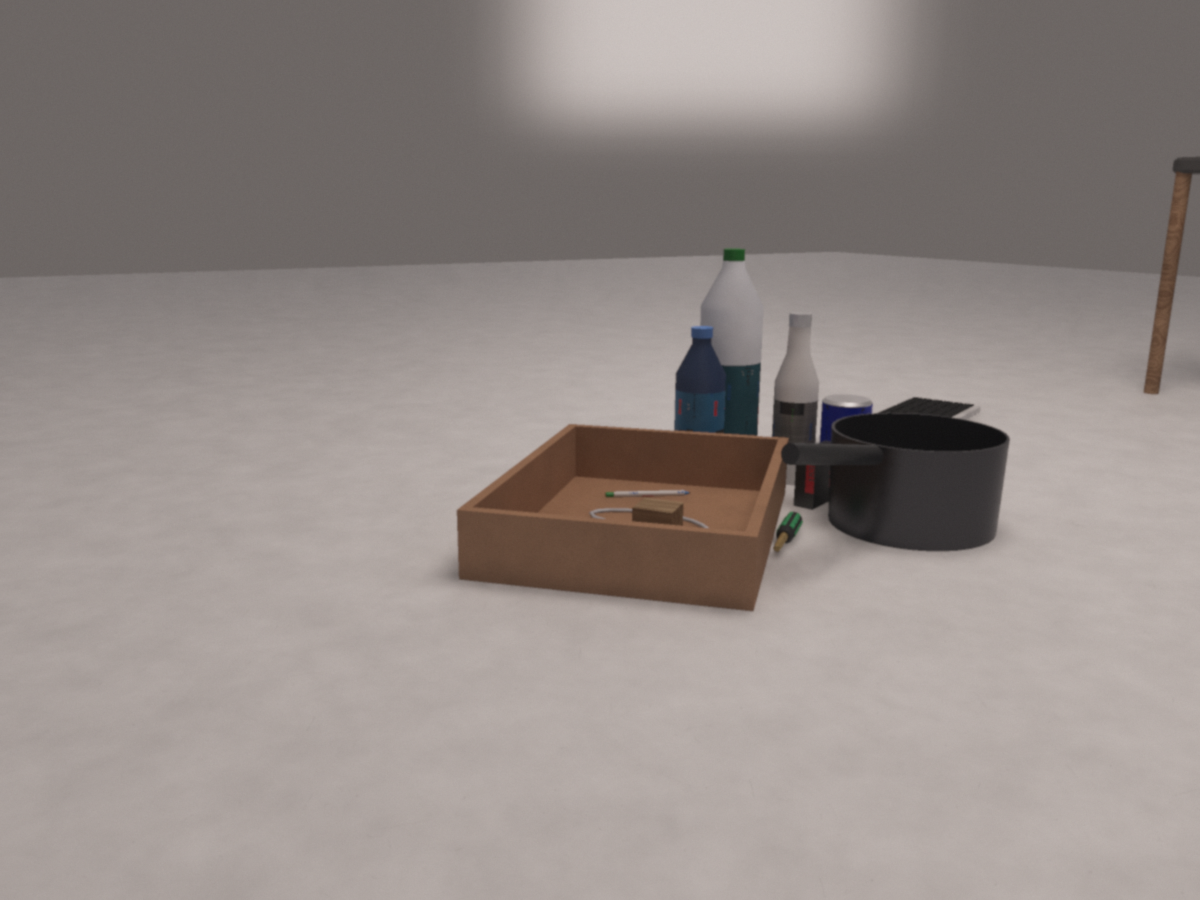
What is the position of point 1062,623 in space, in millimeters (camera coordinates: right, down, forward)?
(428, 161, 901)

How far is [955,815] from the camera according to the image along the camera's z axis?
62.0 centimetres

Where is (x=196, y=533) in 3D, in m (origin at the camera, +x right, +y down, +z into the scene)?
(-0.468, 0.097, 1.128)

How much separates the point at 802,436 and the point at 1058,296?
123.82 inches

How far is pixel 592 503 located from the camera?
4.059ft

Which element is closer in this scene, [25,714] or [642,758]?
[642,758]

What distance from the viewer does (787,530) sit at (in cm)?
109.6

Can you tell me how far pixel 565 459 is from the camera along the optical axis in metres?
1.302

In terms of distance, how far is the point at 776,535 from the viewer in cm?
110.4

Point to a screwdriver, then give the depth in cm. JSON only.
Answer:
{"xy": [787, 529], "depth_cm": 109.7}

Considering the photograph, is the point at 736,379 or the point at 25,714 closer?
the point at 25,714

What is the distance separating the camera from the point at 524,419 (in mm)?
1716

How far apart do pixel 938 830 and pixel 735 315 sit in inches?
33.07

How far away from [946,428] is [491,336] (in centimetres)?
170.6

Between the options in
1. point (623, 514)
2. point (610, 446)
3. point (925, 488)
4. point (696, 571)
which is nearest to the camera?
point (696, 571)

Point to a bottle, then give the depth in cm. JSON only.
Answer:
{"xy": [796, 389], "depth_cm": 129.8}

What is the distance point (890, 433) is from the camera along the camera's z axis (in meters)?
1.248

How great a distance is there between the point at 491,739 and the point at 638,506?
17.09 inches

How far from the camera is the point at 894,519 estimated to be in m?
1.086
